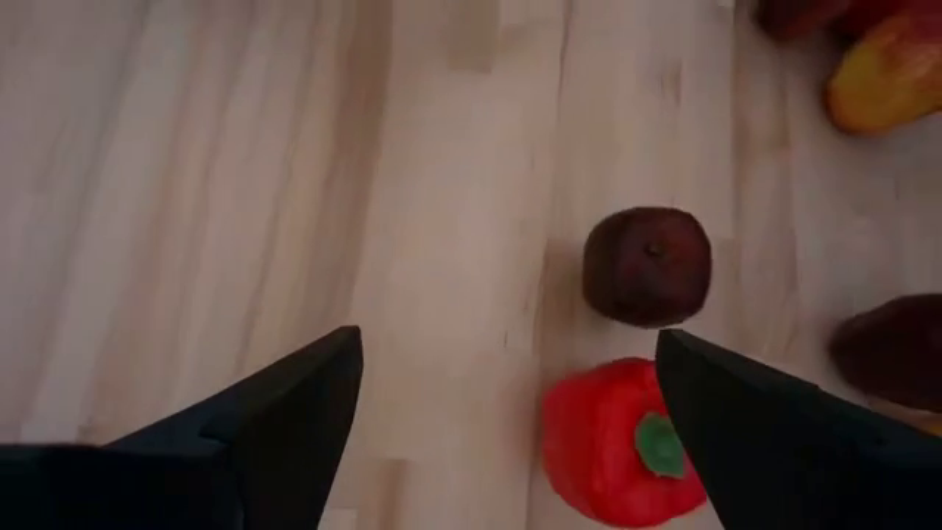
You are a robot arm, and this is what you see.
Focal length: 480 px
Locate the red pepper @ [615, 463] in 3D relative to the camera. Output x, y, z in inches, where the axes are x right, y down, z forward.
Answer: 2.4, 3.3, 8.0
